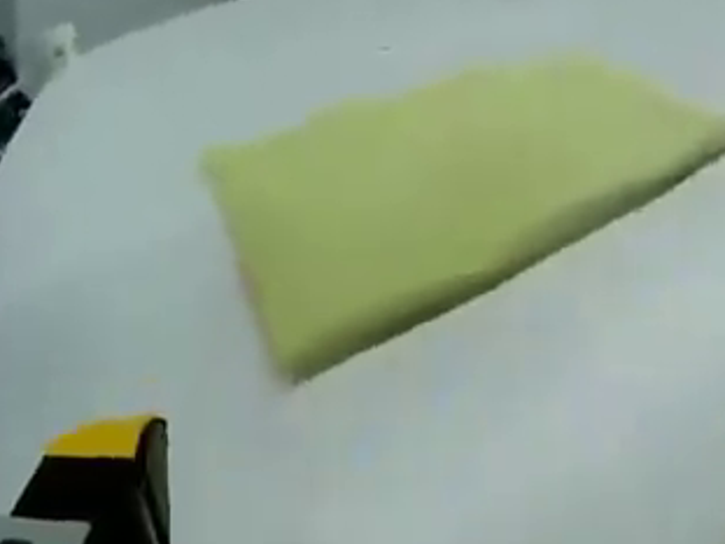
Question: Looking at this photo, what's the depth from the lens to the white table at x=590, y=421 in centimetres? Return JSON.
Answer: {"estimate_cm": 16.7}

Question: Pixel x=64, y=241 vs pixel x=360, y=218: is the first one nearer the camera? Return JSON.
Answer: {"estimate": false}

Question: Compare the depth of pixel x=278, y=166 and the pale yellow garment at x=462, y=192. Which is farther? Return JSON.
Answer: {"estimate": "pixel x=278, y=166"}

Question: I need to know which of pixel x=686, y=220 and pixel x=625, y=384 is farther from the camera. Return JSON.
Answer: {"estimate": "pixel x=686, y=220"}

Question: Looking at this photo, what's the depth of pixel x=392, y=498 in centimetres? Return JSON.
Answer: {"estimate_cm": 16.3}

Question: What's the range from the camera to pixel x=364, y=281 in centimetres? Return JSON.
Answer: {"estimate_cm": 23.9}

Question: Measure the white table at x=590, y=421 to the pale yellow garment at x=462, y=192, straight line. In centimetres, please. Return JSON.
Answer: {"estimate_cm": 15.3}

